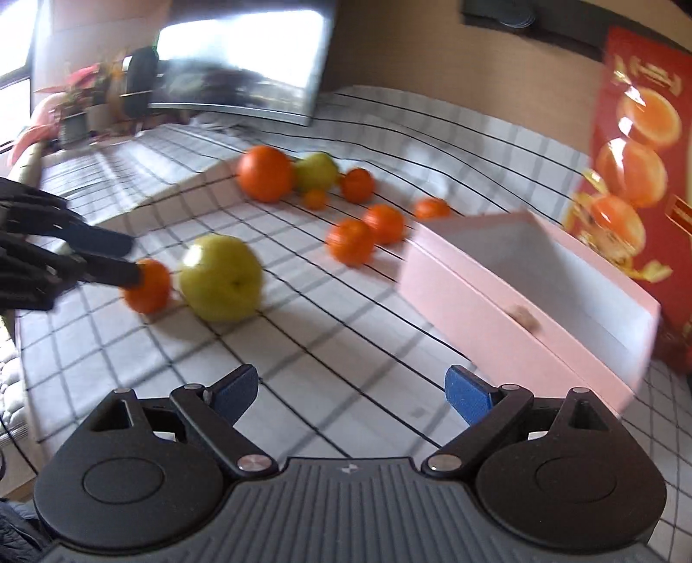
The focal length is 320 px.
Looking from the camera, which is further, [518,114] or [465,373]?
[518,114]

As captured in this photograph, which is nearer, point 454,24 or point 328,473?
point 328,473

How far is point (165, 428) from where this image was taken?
7.5cm

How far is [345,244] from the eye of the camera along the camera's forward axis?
28.8cm

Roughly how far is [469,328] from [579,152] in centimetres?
32.8

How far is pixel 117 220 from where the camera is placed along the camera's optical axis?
30.2cm

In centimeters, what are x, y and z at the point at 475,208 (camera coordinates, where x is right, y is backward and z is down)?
(16.7, -39.5, -11.1)

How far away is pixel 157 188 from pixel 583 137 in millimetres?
593

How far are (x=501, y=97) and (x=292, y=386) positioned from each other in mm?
457

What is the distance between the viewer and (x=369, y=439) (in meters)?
0.169

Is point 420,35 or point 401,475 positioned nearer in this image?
point 401,475

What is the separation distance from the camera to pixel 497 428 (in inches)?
2.62

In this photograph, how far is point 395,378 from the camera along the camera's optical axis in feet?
0.681

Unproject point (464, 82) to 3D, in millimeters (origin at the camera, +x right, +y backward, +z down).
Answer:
(175, -392, -317)

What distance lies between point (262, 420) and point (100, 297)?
186mm

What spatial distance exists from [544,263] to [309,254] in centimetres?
26.6

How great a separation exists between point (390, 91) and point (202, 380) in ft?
1.688

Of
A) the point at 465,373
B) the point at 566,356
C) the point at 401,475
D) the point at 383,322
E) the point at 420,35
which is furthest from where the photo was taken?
the point at 420,35

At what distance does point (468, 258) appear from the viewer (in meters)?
0.206

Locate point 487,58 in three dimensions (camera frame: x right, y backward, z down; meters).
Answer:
(0.204, -0.349, -0.342)

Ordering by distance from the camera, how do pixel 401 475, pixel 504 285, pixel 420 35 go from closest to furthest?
pixel 401 475 < pixel 504 285 < pixel 420 35

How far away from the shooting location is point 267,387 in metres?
0.188

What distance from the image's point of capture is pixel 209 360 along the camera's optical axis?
0.644 ft
